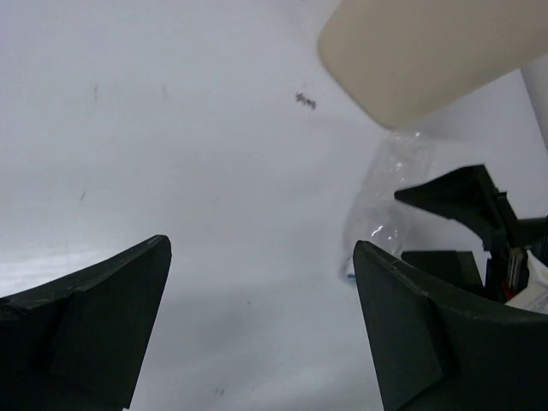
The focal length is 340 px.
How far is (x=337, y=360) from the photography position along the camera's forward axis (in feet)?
1.17

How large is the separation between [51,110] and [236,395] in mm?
304

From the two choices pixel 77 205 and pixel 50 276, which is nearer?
pixel 50 276

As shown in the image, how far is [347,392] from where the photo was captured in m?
0.35

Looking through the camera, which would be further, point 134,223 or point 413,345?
point 134,223

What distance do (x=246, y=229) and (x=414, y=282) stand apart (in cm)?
26.2

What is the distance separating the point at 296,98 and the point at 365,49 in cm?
9.8

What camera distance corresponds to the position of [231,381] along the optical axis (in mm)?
304

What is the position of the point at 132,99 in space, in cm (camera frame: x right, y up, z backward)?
(-13.9, 10.7, -32.8)

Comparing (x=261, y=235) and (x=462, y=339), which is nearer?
(x=462, y=339)

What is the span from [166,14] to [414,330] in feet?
1.33

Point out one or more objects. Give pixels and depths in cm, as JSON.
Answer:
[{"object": "cream-beige bin", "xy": [428, 51], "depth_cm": 35.4}]

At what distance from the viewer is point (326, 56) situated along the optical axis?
440mm

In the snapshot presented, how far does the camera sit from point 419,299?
8.3 centimetres

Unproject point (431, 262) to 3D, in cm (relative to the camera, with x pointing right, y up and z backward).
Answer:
(17.9, -6.1, -38.1)

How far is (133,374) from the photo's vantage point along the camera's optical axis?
11.5 centimetres

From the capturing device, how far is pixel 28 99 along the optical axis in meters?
0.29

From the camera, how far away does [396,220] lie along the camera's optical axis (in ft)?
1.45
